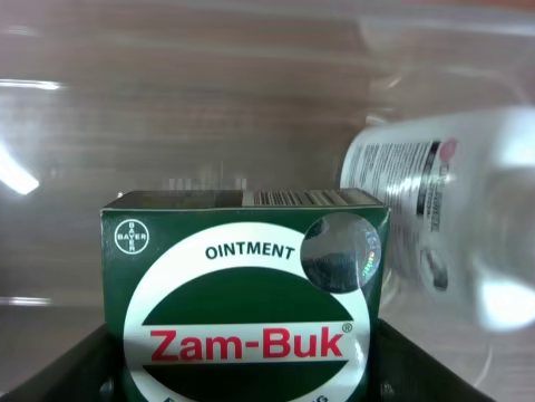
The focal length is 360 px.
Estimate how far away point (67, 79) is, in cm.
17.4
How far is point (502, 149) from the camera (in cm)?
9.2
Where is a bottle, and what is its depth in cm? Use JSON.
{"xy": [505, 216], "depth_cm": 8.5}
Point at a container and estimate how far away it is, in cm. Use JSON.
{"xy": [81, 101], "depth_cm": 17.6}
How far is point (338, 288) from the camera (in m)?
0.080
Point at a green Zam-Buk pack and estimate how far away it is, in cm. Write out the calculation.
Pixel: (242, 269)
Edges: (105, 298), (379, 294)
Span in the image = √((379 − 105)² + (298 − 294)²) = 274 px
True span ≈ 6.1 cm
Depth = focal length × true span ÷ span in the image = 360 × 6.1 ÷ 274 = 8.0 cm
